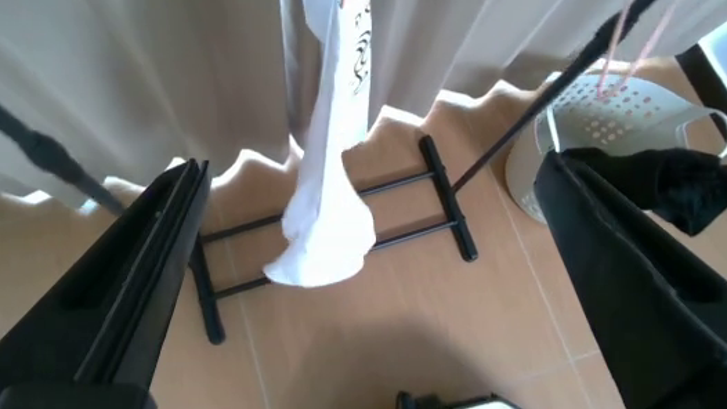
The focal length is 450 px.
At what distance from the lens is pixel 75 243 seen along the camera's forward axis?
1.247 metres

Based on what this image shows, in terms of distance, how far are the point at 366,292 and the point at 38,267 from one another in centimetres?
93.1

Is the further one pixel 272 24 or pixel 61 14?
pixel 272 24

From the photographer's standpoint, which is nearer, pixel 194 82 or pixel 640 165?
pixel 194 82

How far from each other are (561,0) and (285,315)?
104.9 centimetres

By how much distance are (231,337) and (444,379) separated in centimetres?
58.7

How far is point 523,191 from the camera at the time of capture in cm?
133.7

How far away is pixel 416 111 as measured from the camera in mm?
1417

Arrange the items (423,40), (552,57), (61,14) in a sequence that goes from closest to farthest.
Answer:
(61,14)
(423,40)
(552,57)

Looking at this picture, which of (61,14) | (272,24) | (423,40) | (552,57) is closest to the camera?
(61,14)

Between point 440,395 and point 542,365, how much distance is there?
0.303 meters

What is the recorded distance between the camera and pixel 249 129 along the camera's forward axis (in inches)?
46.28

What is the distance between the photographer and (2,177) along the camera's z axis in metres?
1.089

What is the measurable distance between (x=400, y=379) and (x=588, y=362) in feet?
1.756

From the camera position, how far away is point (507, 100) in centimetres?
153.5

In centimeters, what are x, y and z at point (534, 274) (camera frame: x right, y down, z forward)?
(50.0, 20.5, 136.2)

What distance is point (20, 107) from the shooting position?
30.13 inches

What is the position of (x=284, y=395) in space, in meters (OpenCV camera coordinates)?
(-0.210, 0.502, 1.181)

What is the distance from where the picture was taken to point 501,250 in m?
1.371

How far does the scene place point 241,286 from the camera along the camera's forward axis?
124.0 cm

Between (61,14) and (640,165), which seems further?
(640,165)

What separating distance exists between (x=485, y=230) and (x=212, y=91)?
0.880 m

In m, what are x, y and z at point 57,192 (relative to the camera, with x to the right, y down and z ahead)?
(-0.781, -0.030, 1.098)
